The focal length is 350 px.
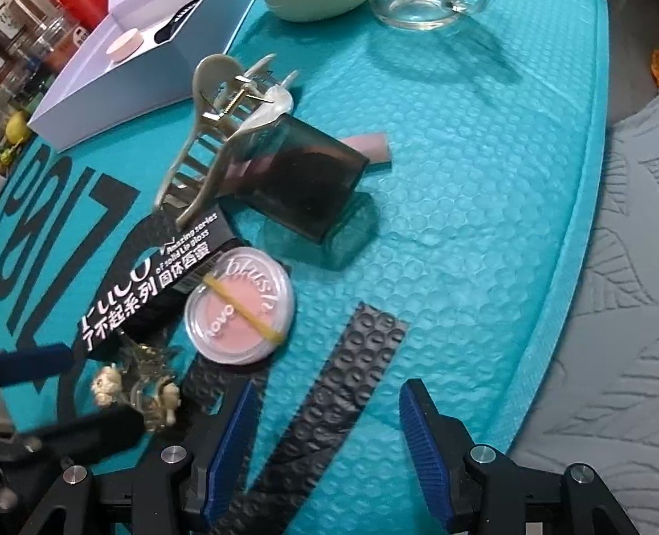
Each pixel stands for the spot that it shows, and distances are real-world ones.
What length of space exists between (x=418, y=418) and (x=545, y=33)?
279 mm

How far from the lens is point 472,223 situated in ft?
0.494

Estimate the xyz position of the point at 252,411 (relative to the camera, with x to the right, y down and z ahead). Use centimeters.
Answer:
(-2.5, 4.6, 10.5)

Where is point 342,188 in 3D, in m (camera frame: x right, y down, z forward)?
(0.005, -0.032, 0.140)

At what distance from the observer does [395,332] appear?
0.142 m

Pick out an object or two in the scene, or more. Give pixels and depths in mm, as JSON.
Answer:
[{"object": "box", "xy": [148, 297], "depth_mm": 162}, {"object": "compact", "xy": [239, 312], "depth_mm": 154}]

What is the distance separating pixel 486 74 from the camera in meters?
0.182

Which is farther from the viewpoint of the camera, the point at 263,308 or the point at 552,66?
the point at 552,66

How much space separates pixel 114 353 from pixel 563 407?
293mm

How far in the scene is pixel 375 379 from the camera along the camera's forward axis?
0.449 feet

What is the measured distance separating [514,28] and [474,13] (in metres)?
0.036

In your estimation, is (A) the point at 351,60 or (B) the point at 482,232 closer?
(B) the point at 482,232

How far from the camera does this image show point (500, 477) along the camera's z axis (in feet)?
0.204

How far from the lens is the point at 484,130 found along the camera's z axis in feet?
0.549

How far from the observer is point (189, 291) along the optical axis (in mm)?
169

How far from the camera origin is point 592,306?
21.0cm

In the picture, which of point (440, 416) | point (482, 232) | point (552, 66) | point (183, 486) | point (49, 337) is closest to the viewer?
point (183, 486)

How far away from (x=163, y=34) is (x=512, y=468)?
1.463 feet
